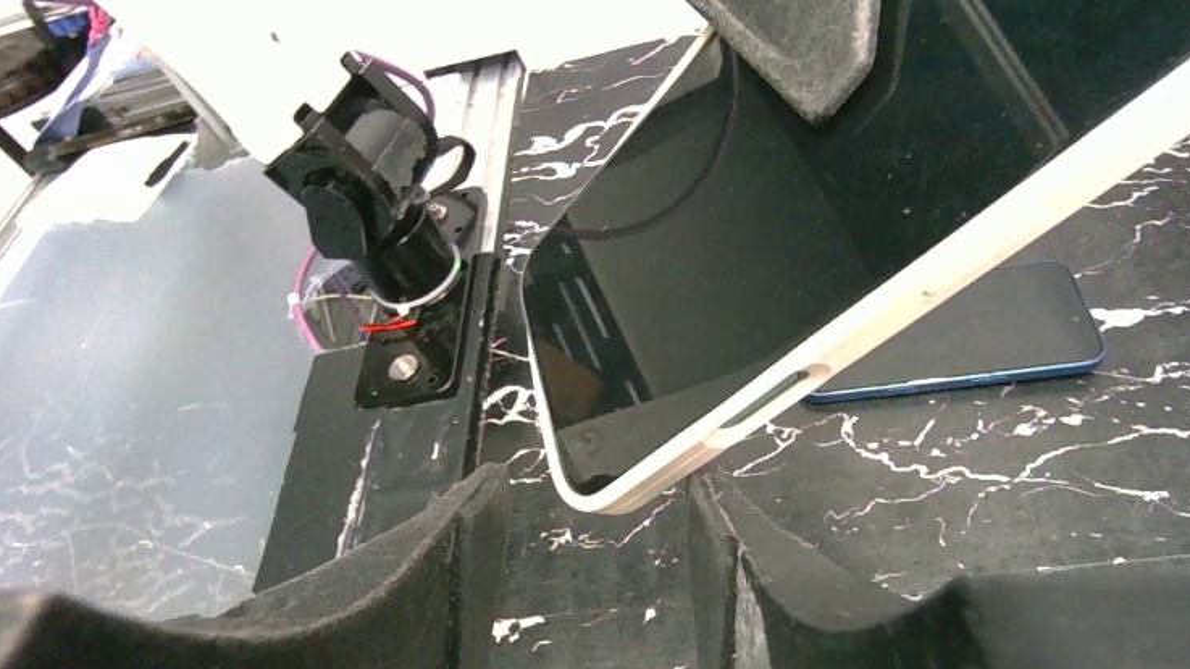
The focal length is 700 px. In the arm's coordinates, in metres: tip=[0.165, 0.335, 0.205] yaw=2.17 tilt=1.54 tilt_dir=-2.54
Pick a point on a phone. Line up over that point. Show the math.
Phone: at (1013, 332)
Where the gripper would land: (594, 477)
Offset right in the picture ~ 0.168 m
Offset up in the picture ~ 0.161 m
Picture right, in the arm's axes = (cos(yaw), sin(yaw)) = (cos(2.17), sin(2.17)) = (-0.564, 0.826)
Picture up, in the arm's axes = (-sin(yaw), cos(yaw)) = (-0.826, -0.564)
Move = offset right * picture right + offset up * picture up = 0.168 * (-0.564, 0.826) + 0.161 * (-0.826, -0.564) = (-0.228, 0.048) m
New position = tip + move = (0.165, 0.335) + (-0.228, 0.048) = (-0.063, 0.383) m
Distance to move = sqrt((-0.228)**2 + 0.048**2) = 0.233 m
Lined up before moving (within 0.02 m)? 0.233 >= 0.02, so no
